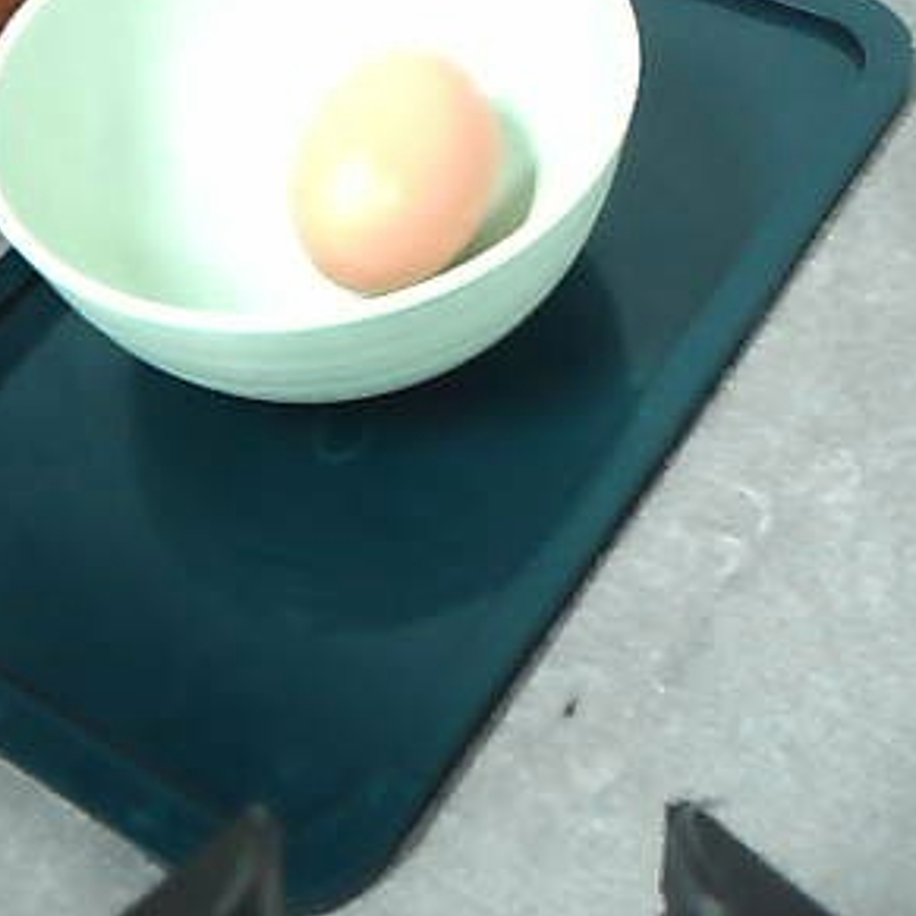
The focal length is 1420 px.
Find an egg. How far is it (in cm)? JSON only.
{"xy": [398, 155], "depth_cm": 29.7}
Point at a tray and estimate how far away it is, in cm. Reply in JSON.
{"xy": [203, 609], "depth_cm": 29.0}
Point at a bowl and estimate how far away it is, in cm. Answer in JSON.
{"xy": [155, 83], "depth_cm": 32.4}
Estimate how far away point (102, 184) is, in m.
0.312
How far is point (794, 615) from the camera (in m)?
0.282
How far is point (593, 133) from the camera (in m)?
0.289
